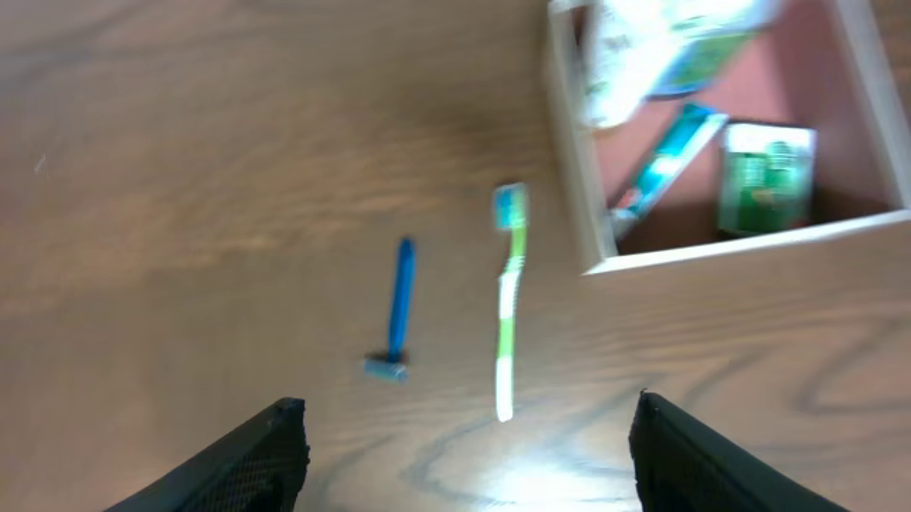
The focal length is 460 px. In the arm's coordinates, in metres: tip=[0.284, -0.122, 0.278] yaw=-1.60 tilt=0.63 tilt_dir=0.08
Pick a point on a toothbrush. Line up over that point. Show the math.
Toothbrush: pixel (510, 198)
Where the gripper would land: (483, 358)
Error right in the picture ≈ 0.022 m
Error up in the picture ≈ 0.134 m
Picture right, in the arm's axes = (cos(yaw), sin(yaw)) = (cos(-1.60), sin(-1.60)) = (-0.029, -1.000)
Picture up, in the arm's axes = (-sin(yaw), cos(yaw)) = (1.000, -0.029)
Move = error right · picture right + error up · picture up = 0.022 · (-0.029, -1.000) + 0.134 · (1.000, -0.029) = (0.133, -0.026) m
New position = tip + move = (0.284, -0.122) + (0.133, -0.026) = (0.417, -0.148) m
Length of the move = √(0.133² + (-0.026)²) = 0.136 m
Lined up before moving (within 0.02 m)? 0.136 ≥ 0.02, so no
